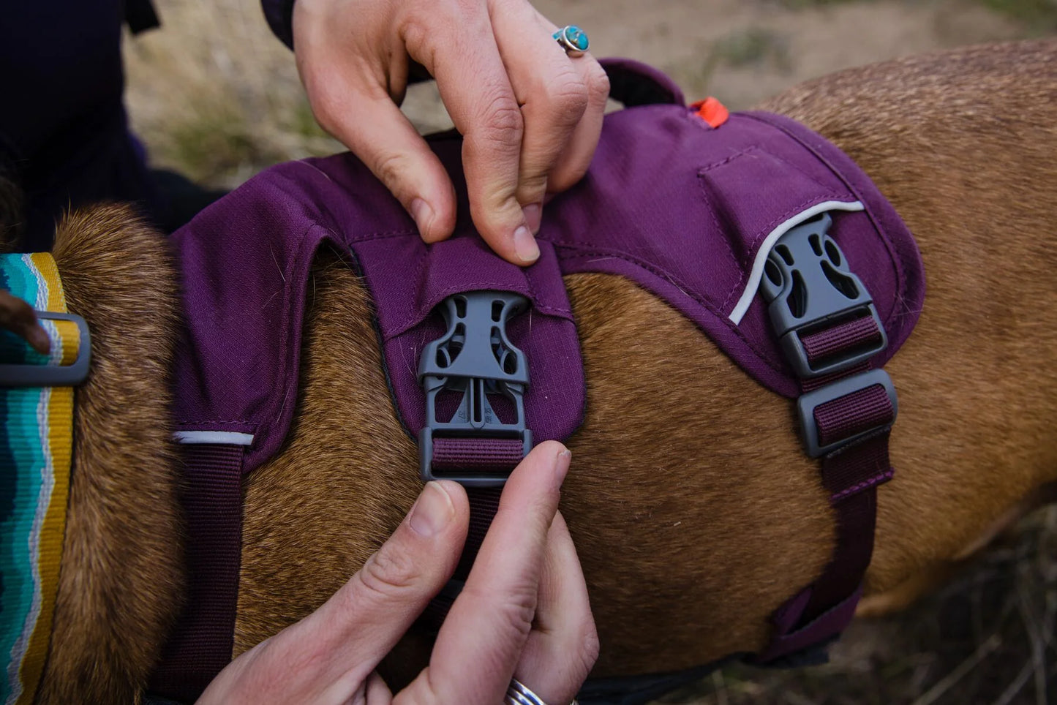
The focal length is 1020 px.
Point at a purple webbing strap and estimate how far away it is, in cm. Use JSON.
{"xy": [845, 494], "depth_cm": 34.0}
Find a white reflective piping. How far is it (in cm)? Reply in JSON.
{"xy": [771, 244], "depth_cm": 31.6}
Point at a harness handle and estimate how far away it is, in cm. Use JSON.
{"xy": [639, 83], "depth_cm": 40.8}
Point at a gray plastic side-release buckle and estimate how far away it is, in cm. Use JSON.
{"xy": [474, 377], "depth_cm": 29.3}
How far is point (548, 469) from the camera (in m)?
0.281
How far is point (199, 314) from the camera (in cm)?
30.7
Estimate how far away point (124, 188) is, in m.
0.485
